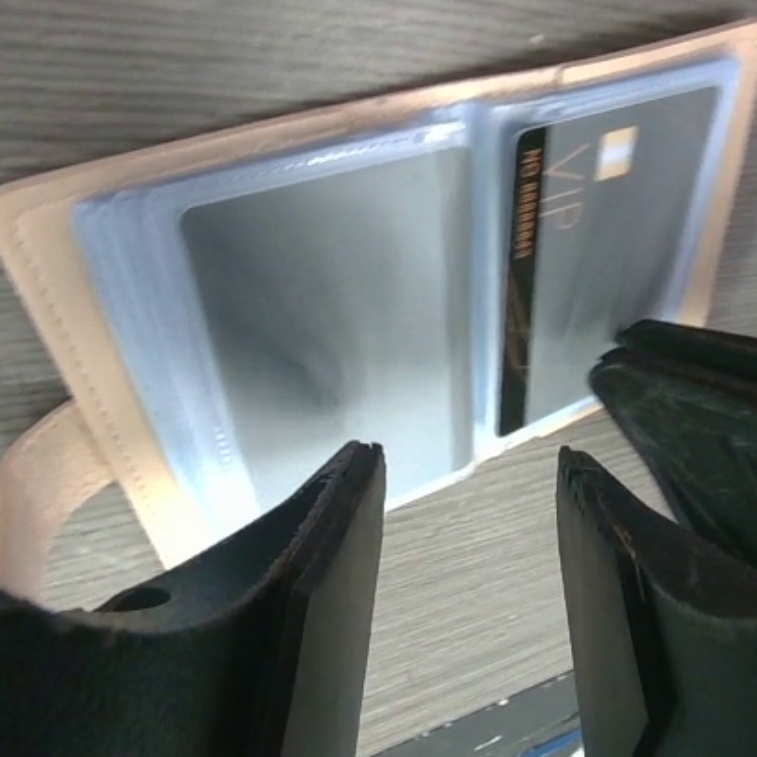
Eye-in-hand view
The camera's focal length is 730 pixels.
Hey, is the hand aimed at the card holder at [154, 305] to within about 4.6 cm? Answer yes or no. No.
